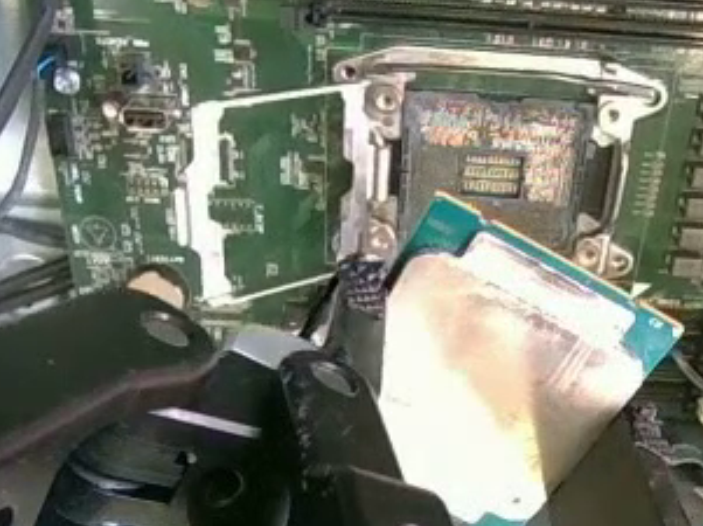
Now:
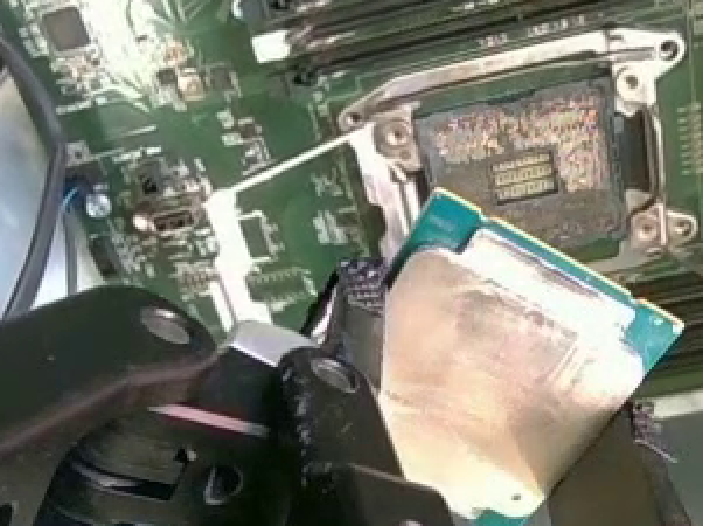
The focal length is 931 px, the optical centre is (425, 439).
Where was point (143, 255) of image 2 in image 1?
[99, 145]
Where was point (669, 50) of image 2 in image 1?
[652, 97]
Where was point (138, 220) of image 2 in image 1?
[108, 108]
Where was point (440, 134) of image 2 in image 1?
[426, 111]
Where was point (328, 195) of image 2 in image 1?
[302, 138]
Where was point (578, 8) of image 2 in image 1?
[584, 33]
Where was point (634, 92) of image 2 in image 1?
[612, 125]
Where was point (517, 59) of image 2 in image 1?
[516, 63]
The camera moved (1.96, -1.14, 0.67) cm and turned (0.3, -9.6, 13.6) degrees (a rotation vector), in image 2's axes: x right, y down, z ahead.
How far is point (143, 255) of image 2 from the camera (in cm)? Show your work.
In image 1: (99, 145)
Lens distortion: small
Corrected for the turn = (99, 145) rotated by (-0.3, 9.6, -13.6) degrees = (209, 227)
Shift in x = 209 - 143 = 66 px
Pixels from centre = 209 - 425 = -216 px
Depth = (focal length * move right - pixels from centre * move ahead) / shift = (931 * 1.96 - (-216) * 0.67) / 66 = (1824.76 - (-144.72)) / 66 = 1969.48 / 66 = 29.8 cm
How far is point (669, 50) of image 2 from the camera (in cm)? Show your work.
In image 1: (652, 97)
Lens distortion: small
Corrected for the turn = (652, 97) rotated by (-0.3, 9.6, -13.6) degrees = (731, 21)
Shift in x = 731 - 669 = 62 px
Pixels from centre = 731 - 425 = 306 px
Depth = (focal length * move right - pixels from centre * move ahead) / shift = (931 * 1.96 - 306 * 0.67) / 62 = (1824.76 - 205.02) / 62 = 1619.74 / 62 = 26.1 cm
